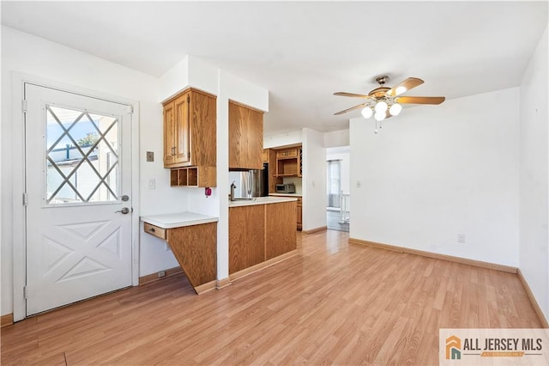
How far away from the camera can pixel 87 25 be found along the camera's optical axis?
2.01 meters

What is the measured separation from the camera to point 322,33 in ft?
6.84

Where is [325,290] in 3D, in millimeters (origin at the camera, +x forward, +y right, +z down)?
(2641, 583, 1231)

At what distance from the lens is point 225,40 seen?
2.21 metres

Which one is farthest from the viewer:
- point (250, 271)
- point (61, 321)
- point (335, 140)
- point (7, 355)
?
point (335, 140)

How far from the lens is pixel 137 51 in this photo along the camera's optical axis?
2408 millimetres

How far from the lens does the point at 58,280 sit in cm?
226

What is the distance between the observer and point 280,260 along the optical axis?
3.59 meters

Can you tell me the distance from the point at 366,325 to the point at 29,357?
8.39ft

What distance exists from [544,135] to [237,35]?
9.67ft

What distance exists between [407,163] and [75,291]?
498cm

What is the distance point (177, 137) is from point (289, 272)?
7.42ft

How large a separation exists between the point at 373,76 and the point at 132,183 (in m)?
3.23

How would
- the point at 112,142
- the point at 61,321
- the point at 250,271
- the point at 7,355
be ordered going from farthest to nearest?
the point at 250,271, the point at 112,142, the point at 61,321, the point at 7,355

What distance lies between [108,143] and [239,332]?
2.41 m

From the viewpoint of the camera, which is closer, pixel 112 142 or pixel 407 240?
pixel 112 142

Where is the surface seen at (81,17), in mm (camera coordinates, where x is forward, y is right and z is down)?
(1910, -1592, -1365)

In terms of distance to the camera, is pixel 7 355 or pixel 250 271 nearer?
pixel 7 355

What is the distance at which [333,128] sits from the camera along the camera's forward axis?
566 cm

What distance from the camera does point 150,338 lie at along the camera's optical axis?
1.83 metres

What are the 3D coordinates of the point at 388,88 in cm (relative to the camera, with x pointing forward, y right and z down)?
(264, 130, -107)

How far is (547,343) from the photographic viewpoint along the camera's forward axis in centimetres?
181
